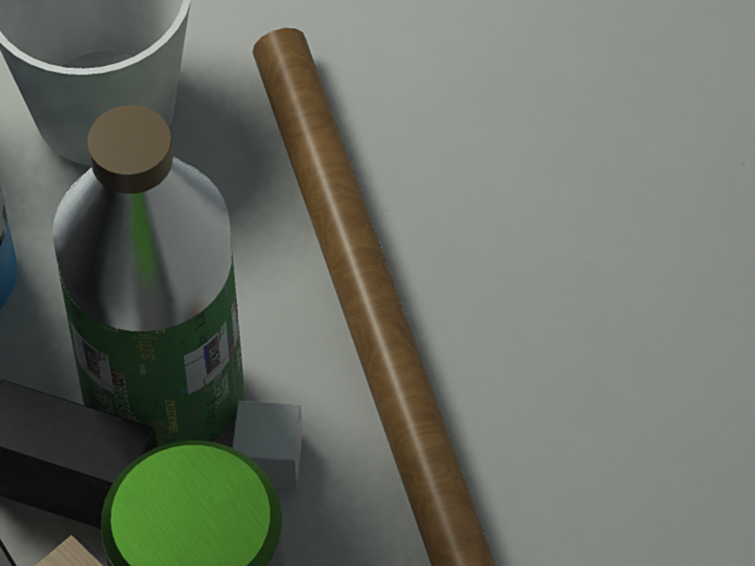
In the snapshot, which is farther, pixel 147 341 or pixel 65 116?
pixel 65 116

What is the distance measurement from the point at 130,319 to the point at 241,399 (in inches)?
4.72

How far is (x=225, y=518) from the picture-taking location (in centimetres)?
105.5

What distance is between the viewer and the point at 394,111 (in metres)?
1.294

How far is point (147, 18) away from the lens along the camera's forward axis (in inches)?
50.38

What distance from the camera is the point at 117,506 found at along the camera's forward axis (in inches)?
41.66

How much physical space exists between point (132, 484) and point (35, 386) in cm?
17.2

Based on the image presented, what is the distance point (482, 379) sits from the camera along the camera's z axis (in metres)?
1.224

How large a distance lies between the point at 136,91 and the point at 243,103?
85mm

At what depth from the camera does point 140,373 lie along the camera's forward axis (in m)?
1.126

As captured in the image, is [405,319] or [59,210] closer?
[59,210]

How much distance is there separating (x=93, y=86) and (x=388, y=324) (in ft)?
0.517

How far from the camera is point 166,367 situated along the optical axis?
112.4 cm

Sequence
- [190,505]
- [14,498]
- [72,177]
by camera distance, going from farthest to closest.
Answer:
[72,177] > [14,498] > [190,505]

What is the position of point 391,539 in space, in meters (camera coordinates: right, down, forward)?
(0.006, 0.105, 1.186)

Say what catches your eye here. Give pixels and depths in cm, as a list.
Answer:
- box [63, 452]: 115.4 cm

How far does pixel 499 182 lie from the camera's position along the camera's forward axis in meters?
1.274

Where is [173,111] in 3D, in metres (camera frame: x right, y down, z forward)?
(-0.091, -0.076, 1.286)
